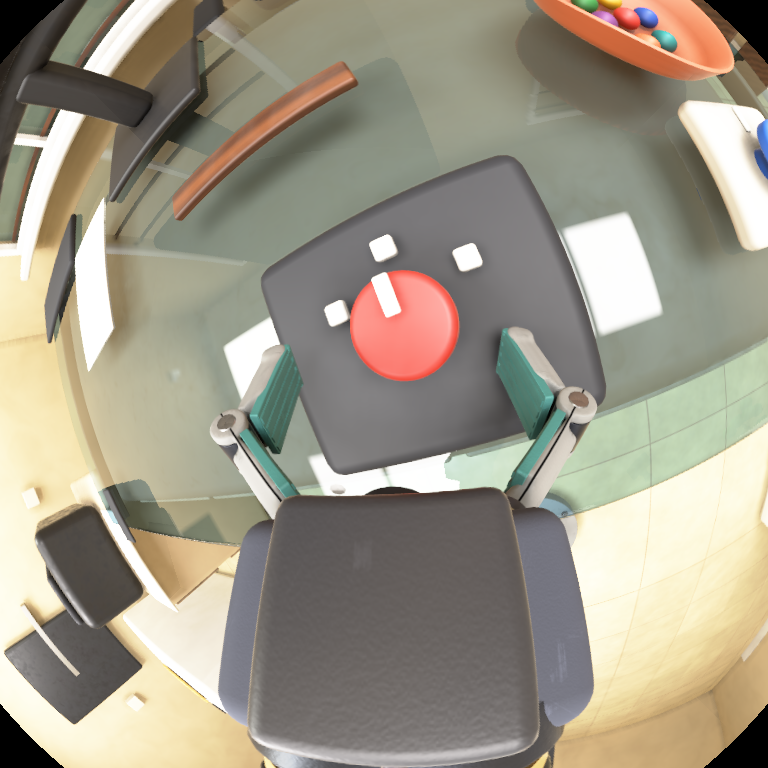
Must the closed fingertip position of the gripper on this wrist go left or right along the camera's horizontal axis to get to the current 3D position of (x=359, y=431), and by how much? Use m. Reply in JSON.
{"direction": "left", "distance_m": 0.021}

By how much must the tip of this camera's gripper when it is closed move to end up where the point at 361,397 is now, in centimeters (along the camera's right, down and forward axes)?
(-1.9, 2.1, 3.4)

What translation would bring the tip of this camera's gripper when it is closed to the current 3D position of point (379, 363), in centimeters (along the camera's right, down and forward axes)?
(-0.8, 0.4, -0.6)

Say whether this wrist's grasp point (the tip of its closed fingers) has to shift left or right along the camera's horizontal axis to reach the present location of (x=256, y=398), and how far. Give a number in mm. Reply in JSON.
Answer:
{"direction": "left", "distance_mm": 54}

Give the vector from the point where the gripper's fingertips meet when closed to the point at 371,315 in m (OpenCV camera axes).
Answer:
(-0.012, -0.016, -0.010)

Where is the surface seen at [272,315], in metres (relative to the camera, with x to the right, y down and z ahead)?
(-0.071, -0.043, 0.179)

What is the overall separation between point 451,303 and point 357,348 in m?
0.045

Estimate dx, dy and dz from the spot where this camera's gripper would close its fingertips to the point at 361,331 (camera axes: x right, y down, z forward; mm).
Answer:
(-16, -10, -7)

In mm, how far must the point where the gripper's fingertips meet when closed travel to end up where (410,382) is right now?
27

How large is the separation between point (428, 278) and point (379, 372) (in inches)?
1.78

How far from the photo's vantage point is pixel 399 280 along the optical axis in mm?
119

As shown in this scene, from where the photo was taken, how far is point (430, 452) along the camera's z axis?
0.539 ft

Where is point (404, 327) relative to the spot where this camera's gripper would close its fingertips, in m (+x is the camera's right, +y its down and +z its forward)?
(0.002, -0.010, -0.013)

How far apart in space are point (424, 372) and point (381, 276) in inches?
1.72

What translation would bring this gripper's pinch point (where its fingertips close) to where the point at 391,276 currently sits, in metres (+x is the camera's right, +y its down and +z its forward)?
(-0.003, -0.032, -0.016)

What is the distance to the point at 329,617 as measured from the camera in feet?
0.082

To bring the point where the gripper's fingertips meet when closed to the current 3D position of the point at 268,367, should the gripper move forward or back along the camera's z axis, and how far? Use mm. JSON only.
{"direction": "back", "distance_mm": 18}

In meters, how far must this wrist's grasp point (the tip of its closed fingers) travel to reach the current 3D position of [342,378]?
0.047

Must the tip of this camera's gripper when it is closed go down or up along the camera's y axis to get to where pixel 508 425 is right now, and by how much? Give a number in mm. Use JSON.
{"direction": "down", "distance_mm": 35}

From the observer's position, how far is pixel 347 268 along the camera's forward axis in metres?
0.156
